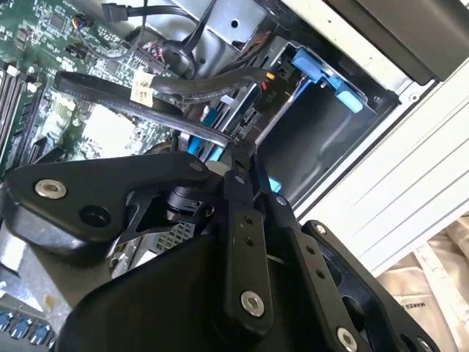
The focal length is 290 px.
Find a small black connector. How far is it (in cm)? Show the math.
Pixel: (114, 12)
Edge pixels: (103, 12), (127, 12)
Span in pixels = 127 - 103 = 24 px
Physical span ≈ 1.9 cm
Distance = focal length * physical span / span in pixels = 290 * 1.9 / 24 = 23.0 cm
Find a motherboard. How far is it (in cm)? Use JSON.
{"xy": [45, 120], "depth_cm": 31.5}
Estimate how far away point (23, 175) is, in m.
0.067
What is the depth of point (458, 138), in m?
0.337
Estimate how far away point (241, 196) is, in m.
0.105
